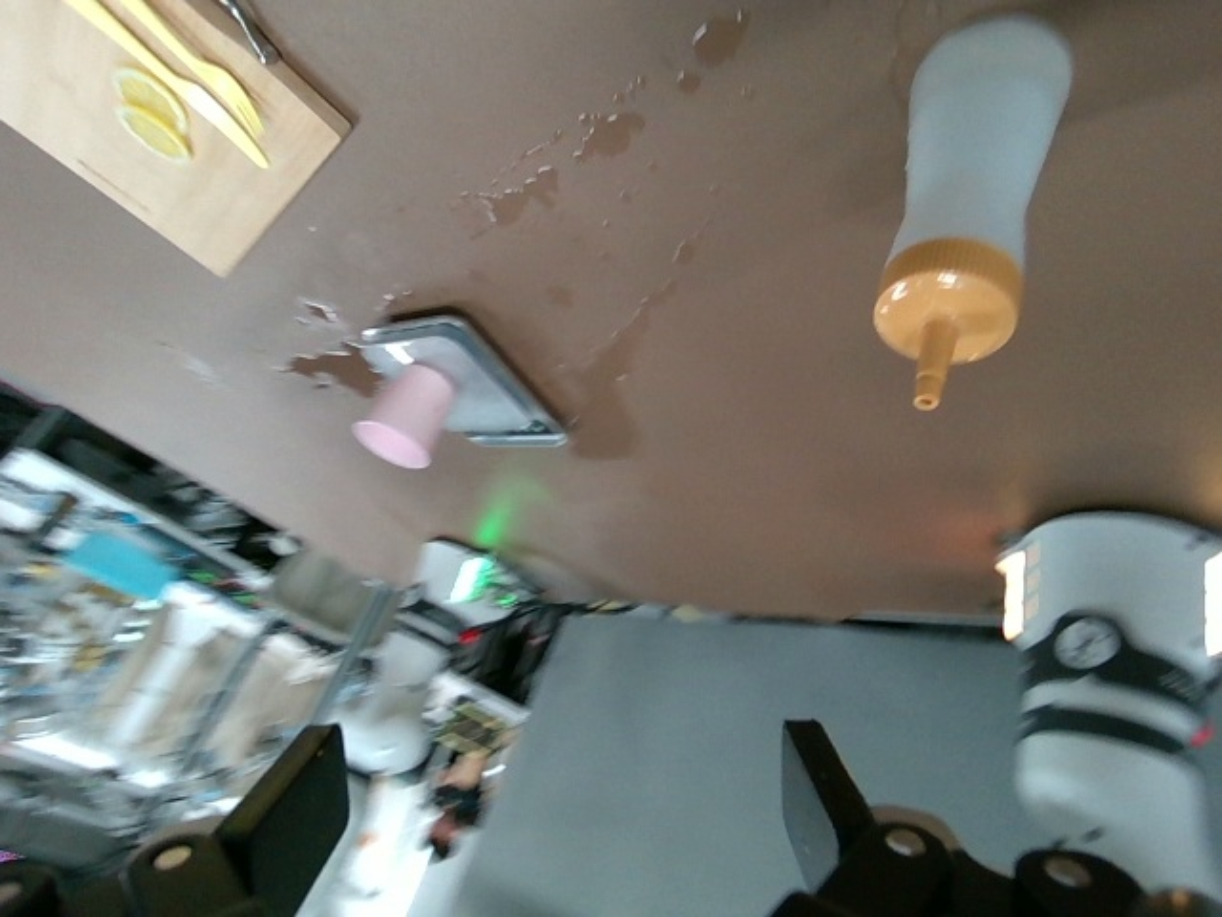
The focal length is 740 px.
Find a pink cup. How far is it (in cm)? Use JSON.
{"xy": [409, 411], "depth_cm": 69.6}
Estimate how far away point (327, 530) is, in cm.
164.4
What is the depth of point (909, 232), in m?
0.302
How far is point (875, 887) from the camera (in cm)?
9.4
